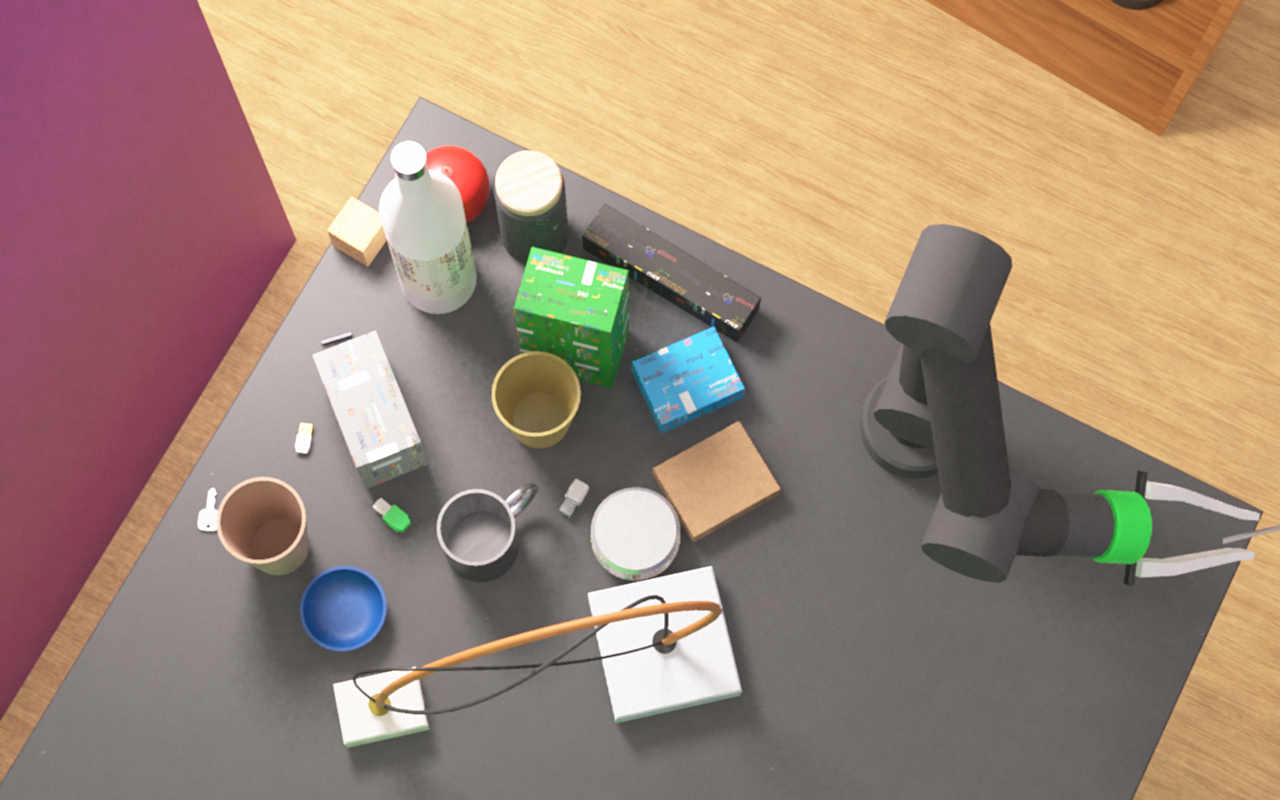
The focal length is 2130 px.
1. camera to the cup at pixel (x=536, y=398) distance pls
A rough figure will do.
2.1m
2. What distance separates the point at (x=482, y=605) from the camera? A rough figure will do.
2.0m
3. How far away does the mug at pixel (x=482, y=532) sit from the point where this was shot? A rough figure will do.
2.1m
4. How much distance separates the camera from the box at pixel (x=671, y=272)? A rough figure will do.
2.1m
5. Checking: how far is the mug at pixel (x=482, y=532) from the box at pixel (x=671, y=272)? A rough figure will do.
0.3m
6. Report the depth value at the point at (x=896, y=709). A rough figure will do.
2.0m
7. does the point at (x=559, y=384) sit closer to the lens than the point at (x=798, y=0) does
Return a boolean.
true
